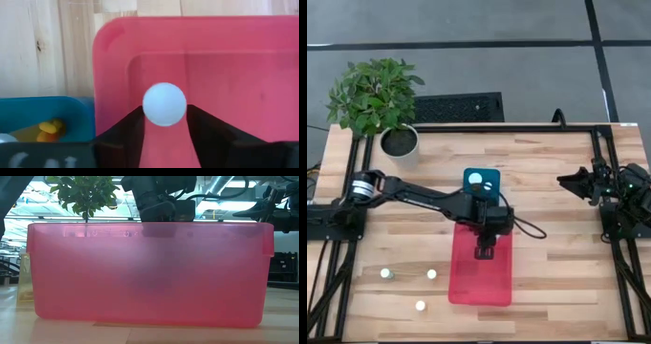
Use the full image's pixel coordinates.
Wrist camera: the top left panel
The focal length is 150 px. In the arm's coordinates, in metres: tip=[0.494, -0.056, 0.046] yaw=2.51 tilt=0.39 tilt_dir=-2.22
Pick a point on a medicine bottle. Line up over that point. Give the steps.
Medicine bottle: at (164, 104)
Spot straight below the gripper: (164, 112)
Error right in the picture ≈ -0.002 m
Error up in the picture ≈ 0.008 m
Picture right, in the arm's axes = (cos(yaw), sin(yaw)) = (cos(2.51), sin(2.51)) = (-0.807, 0.590)
Picture up, in the arm's axes = (-sin(yaw), cos(yaw)) = (-0.590, -0.807)
Move = error right * picture right + error up * picture up = -0.002 * (-0.807, 0.590) + 0.008 * (-0.590, -0.807) = (-0.003, -0.008) m
New position = tip + move = (0.494, -0.056) + (-0.003, -0.008) = (0.491, -0.064) m
Distance to move = sqrt((-0.003)^2 + (-0.008)^2) = 0.009 m
Lined up before moving (within 0.02 m)? 0.009 < 0.02, so yes
